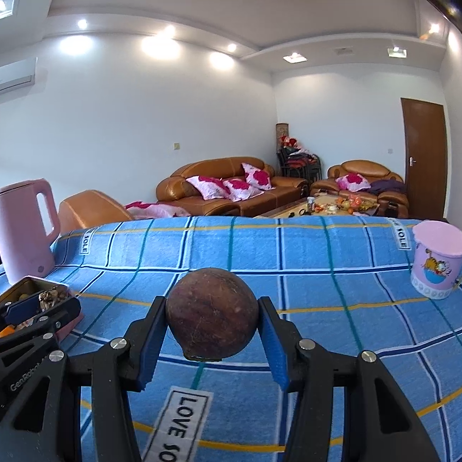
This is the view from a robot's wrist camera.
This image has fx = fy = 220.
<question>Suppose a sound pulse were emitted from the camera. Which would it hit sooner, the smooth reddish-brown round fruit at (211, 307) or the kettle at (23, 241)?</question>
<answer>the smooth reddish-brown round fruit</answer>
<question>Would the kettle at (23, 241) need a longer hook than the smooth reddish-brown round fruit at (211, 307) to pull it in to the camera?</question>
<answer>yes</answer>
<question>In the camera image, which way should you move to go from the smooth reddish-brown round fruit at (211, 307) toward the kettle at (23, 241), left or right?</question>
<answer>left</answer>
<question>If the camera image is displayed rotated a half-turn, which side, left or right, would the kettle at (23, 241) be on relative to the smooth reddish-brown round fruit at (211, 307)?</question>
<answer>right</answer>
